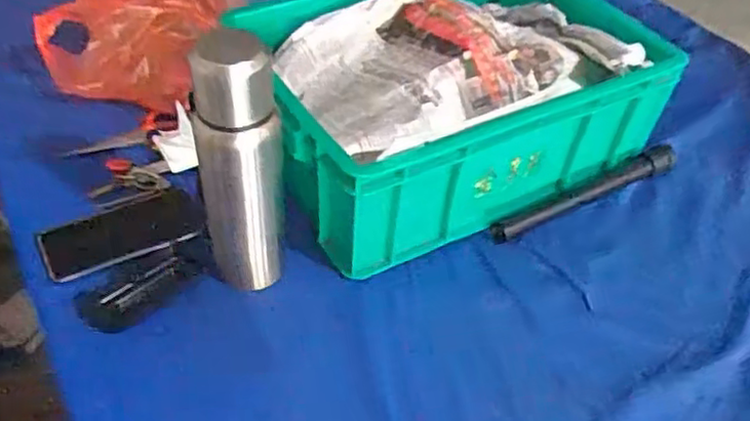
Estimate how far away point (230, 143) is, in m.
0.55
